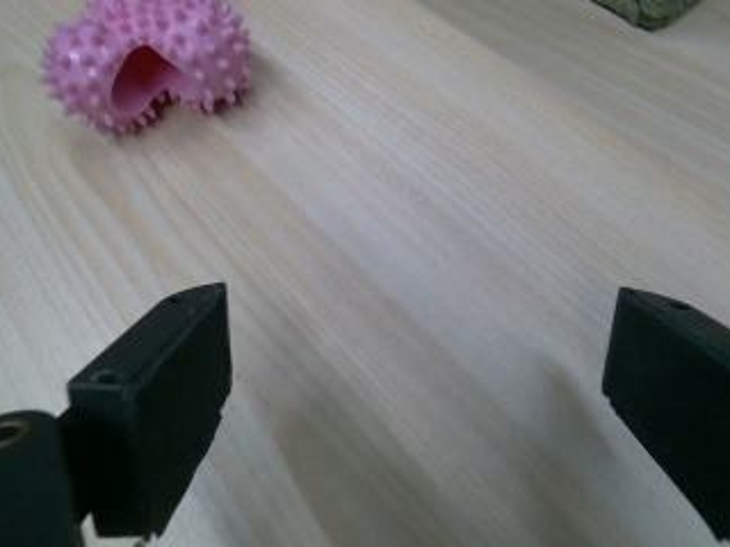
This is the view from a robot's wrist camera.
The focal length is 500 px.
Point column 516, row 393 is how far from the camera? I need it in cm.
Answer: Roughly 11.7 cm.
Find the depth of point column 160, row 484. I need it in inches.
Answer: Roughly 2.7 in.
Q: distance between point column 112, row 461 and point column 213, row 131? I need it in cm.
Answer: roughly 11.7 cm
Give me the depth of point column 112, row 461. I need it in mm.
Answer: Roughly 63 mm from the viewpoint.
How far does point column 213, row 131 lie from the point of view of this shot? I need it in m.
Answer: Roughly 0.156 m.
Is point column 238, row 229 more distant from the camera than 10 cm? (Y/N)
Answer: Y.
